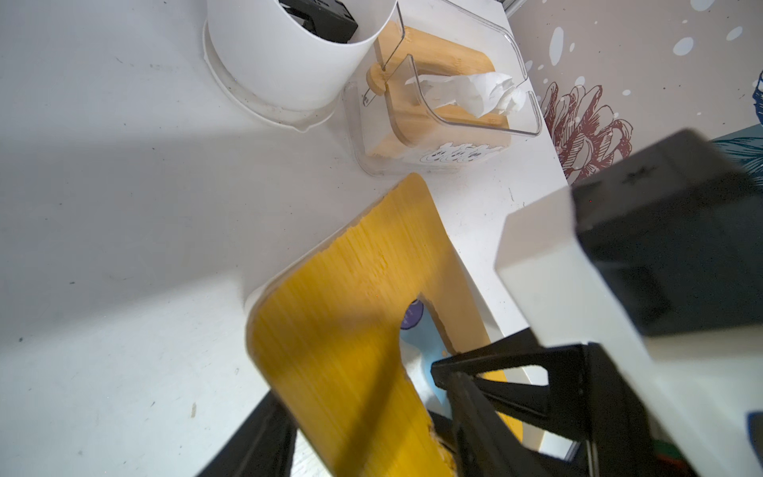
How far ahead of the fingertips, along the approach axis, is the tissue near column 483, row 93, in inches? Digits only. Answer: 6.2
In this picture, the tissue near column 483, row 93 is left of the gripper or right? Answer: right
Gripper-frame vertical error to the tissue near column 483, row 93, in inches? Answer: up by 3.3
